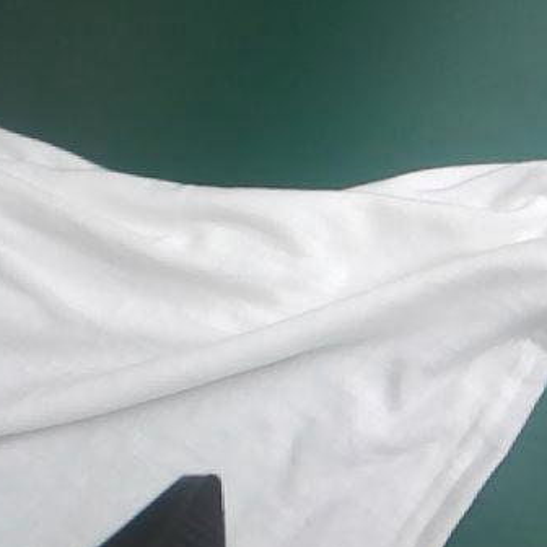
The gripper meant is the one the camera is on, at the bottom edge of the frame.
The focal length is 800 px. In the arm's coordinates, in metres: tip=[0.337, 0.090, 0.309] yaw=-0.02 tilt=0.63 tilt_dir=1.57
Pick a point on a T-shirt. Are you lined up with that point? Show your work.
T-shirt: at (197, 344)
Spot straight below the gripper: (397, 542)
Gap right in the picture ≈ -0.092 m
Gap up in the picture ≈ 0.085 m
Picture right, in the arm's axes = (cos(yaw), sin(yaw)) = (cos(-0.02), sin(-0.02)) = (1.000, -0.020)
Picture up, in the arm's axes = (-sin(yaw), cos(yaw)) = (0.020, 1.000)
Move = gap right · picture right + gap up · picture up = -0.092 · (1.000, -0.020) + 0.085 · (0.020, 1.000) = (-0.090, 0.087) m
Target = tip + move = (0.337, 0.090) + (-0.090, 0.087) = (0.247, 0.177) m
Length of the move = √((-0.090)² + 0.087²) = 0.125 m
Lined up (within 0.02 m)? 0.125 ≥ 0.02, so no
